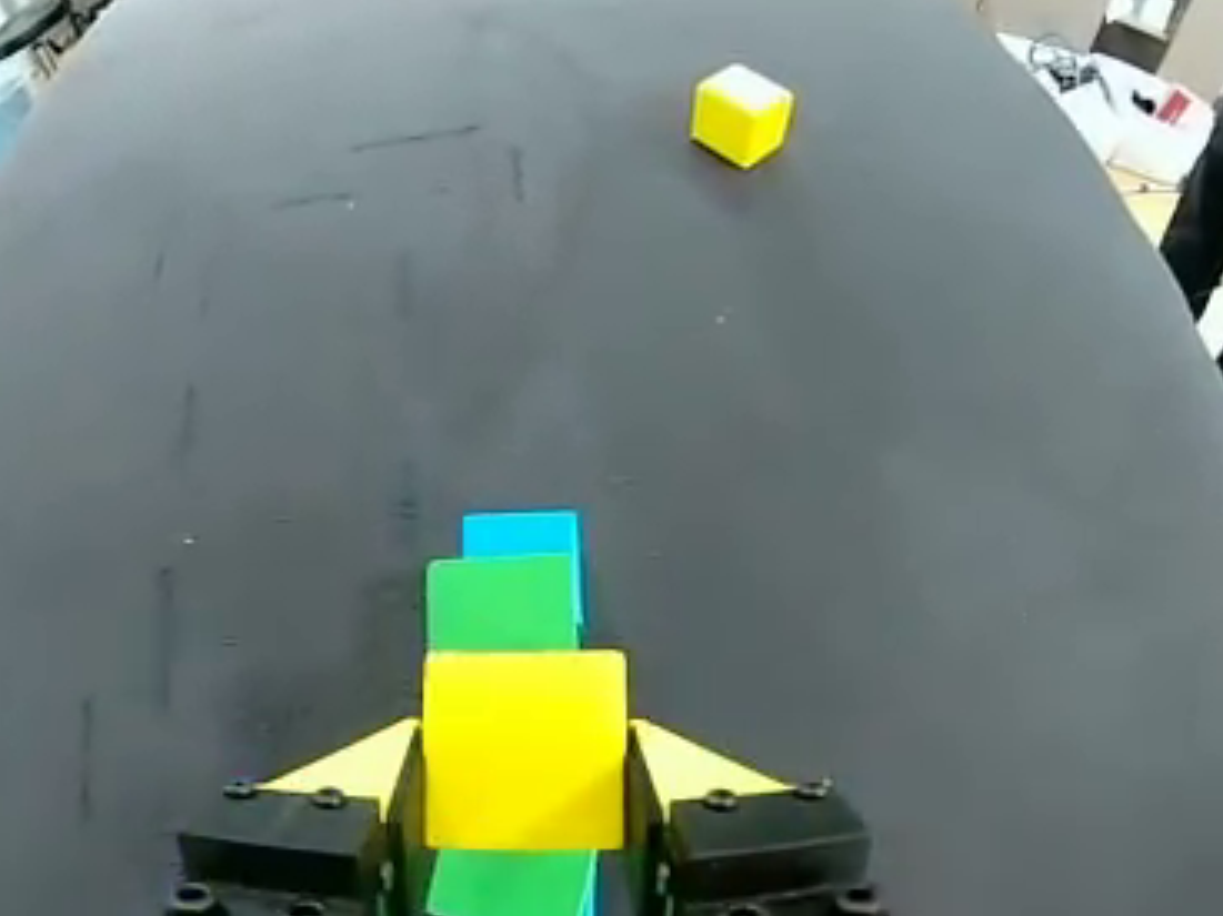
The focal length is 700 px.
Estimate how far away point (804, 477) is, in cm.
21.2
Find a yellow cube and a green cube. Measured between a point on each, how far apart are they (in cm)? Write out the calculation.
Yellow cube: pixel (524, 731), depth ~ 10.4 cm
Green cube: pixel (508, 601), depth ~ 14.2 cm
Difference across the image ~ 1.4 cm
Depth difference = 14.2 - 10.4 = 3.8 cm
Distance = sqrt(difference across the image**2 + depth difference**2) = sqrt(1.4**2 + 3.8**2) = 4.0 cm
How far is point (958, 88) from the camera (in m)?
0.303
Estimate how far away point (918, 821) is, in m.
0.162
